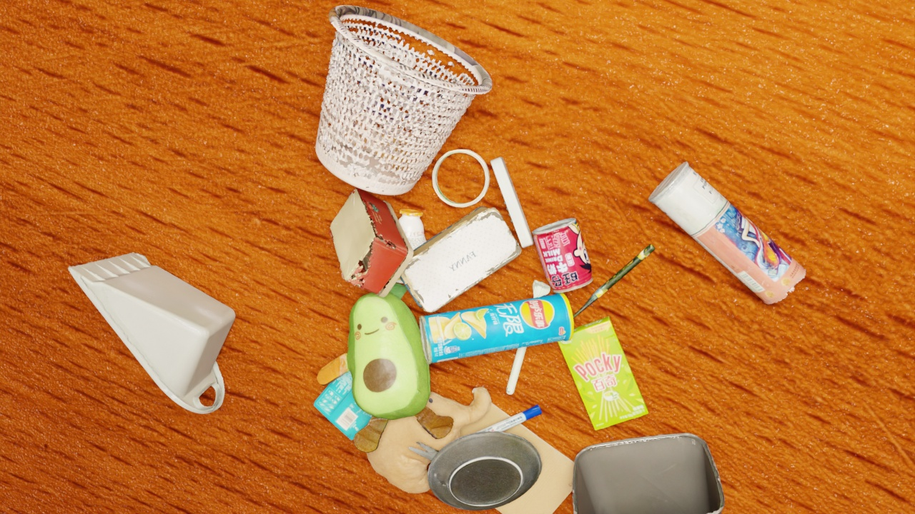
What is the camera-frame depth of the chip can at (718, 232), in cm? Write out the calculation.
Edges: (664, 179), (790, 292)
True size parallel to the image plane: about 22.9 cm
Size in the image = sqrt((790 - 664)^2 + (292 - 179)^2) = 169 px
Focal length: about 660 px
Distance = focal length * true size / size in the image = 660 * 22.9 / 169 = 89.4 cm
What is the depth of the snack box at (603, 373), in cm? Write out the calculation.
Edges: (581, 326), (622, 422)
True size parallel to the image plane: about 15.7 cm
Size in the image = sqrt((622 - 581)^2 + (422 - 326)^2) = 104 px
Distance = focal length * true size / size in the image = 660 * 15.7 / 104 = 99.6 cm
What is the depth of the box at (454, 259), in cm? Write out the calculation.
Edges: (409, 292), (508, 226)
True size parallel to the image plane: about 17.2 cm
Size in the image = sqrt((508 - 409)^2 + (292 - 226)^2) = 119 px
Distance = focal length * true size / size in the image = 660 * 17.2 / 119 = 95.4 cm
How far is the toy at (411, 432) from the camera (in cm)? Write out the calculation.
Edges: (484, 387), (405, 492)
True size parallel to the image plane: about 20.7 cm
Size in the image = sqrt((484 - 405)^2 + (492 - 387)^2) = 131 px
Distance = focal length * true size / size in the image = 660 * 20.7 / 131 = 104.3 cm
